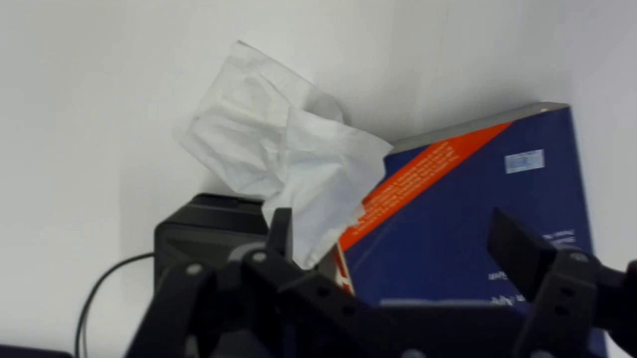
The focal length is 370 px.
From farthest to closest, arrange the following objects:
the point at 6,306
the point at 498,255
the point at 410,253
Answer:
the point at 6,306
the point at 410,253
the point at 498,255

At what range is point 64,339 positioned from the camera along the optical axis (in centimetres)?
38.9

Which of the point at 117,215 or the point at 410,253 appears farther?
the point at 117,215

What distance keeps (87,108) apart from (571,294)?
0.372 metres

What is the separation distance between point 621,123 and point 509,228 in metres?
0.232

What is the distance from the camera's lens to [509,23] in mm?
281

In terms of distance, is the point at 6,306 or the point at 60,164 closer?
the point at 60,164

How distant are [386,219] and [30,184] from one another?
0.337 metres

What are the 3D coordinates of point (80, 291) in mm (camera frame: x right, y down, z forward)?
(-245, 113, 373)

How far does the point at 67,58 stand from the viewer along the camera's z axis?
1.048 ft

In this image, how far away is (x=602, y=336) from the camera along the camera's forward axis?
0.958 ft

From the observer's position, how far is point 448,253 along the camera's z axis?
28.3 cm

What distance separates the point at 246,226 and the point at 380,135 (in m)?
0.134

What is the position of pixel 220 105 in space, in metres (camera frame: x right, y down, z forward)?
(-0.086, -0.065, 0.313)

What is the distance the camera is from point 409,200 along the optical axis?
275 millimetres

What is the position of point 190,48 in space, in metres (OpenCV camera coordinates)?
(-0.110, -0.111, 0.307)

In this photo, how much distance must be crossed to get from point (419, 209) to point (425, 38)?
13.5 cm

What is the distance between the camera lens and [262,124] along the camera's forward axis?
0.307 metres

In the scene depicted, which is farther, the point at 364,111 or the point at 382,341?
the point at 364,111

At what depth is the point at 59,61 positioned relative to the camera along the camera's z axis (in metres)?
0.321

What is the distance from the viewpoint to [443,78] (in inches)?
11.60

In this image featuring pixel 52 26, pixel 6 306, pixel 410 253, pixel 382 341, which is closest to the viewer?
pixel 382 341

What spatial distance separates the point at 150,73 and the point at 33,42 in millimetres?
107
